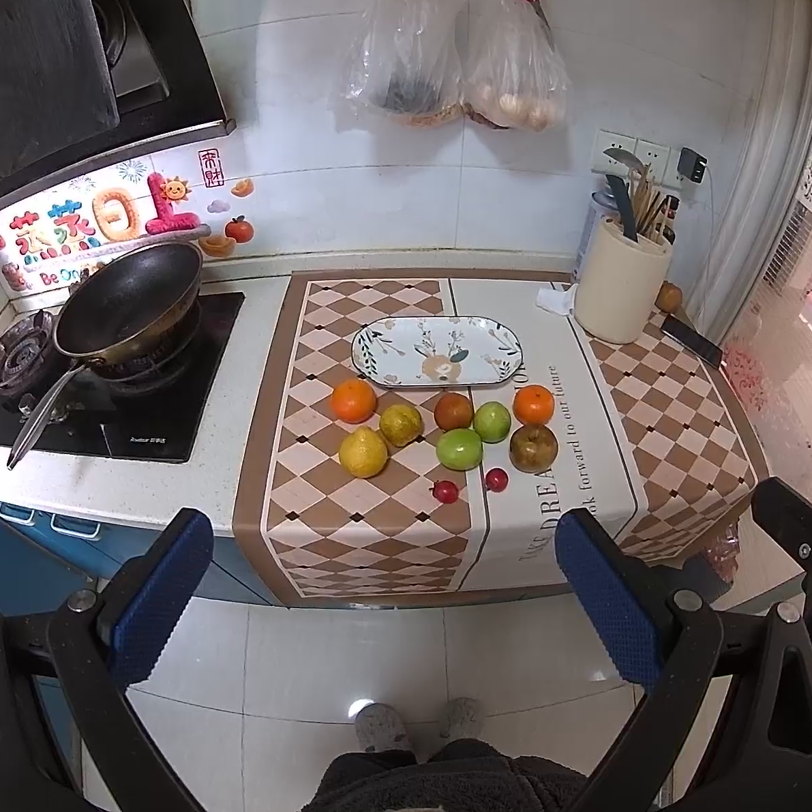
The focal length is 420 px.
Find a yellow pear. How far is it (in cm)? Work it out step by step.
Position in the image: (363, 453)
Opposite edges: (345, 470), (382, 437)
Apparent size = sqrt((382 - 345)^2 + (470 - 437)^2) = 50 px
Real size ≈ 6.4 cm
Distance from the camera = focal length * real size / apparent size = 420 * 6.4 / 50 = 53.8 cm
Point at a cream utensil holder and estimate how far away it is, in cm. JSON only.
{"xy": [622, 291], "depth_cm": 62.3}
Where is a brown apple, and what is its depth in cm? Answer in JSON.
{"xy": [533, 448], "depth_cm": 50.9}
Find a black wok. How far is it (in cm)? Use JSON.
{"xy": [129, 311], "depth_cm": 69.7}
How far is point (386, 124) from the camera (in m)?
0.625
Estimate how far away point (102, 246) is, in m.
0.774
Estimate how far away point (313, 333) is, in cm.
73.4
